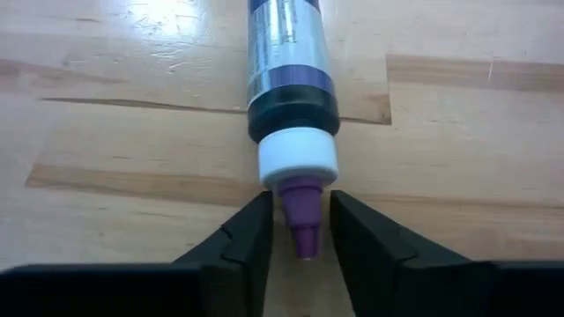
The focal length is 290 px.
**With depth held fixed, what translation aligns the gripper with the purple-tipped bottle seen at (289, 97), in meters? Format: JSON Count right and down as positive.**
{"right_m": -0.008, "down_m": -0.042}

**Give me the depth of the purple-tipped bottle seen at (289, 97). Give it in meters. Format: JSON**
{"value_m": 0.095}

